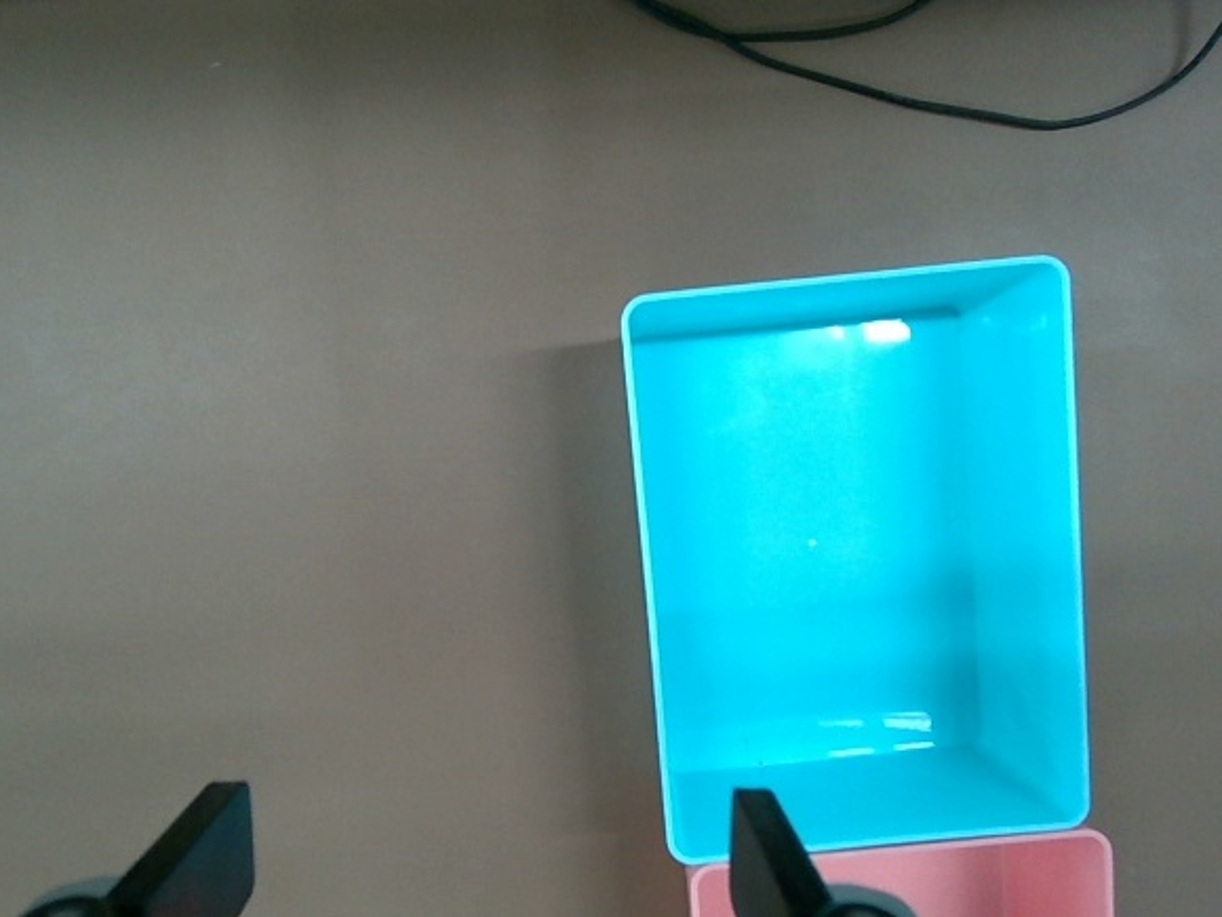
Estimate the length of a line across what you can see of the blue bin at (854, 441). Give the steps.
Real span: about 24.4 cm
Opposite edges: (646, 580), (1076, 541)
Span in pixels = sqrt((1076 - 646)^2 + (580 - 541)^2) = 432 px
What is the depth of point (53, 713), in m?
0.561
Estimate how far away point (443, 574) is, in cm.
55.0
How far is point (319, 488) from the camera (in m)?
0.546
